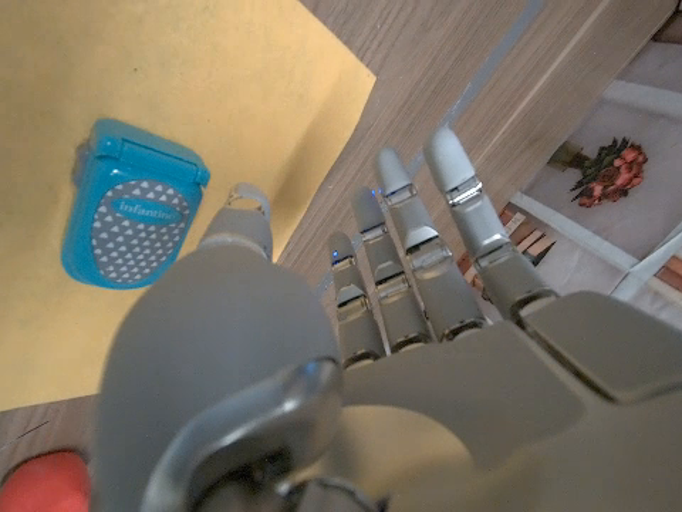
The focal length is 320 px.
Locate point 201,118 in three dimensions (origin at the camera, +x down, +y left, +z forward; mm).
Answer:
(-70, 77, 179)

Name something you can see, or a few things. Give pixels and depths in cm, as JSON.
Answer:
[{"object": "phone", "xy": [131, 221], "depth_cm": 16.0}, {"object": "ball", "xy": [40, 489], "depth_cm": 24.0}]

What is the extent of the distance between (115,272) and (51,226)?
37mm

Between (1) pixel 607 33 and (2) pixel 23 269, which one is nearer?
(2) pixel 23 269

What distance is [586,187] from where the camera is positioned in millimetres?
440

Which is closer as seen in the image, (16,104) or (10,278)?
(16,104)

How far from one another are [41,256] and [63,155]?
5.6 centimetres

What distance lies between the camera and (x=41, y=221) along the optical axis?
0.165m

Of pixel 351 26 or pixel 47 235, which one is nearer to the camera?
pixel 47 235

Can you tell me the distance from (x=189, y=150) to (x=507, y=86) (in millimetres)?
308

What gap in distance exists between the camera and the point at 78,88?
5.68 inches

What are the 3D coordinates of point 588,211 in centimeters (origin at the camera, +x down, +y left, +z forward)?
(-5.6, -34.2, 43.1)

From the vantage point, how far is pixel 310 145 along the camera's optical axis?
23.0 centimetres

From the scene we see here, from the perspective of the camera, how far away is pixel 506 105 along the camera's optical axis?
341 mm

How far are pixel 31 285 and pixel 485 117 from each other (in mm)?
386

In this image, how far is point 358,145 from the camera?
0.842ft

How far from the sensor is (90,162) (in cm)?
14.5

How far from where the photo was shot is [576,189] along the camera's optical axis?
447 mm
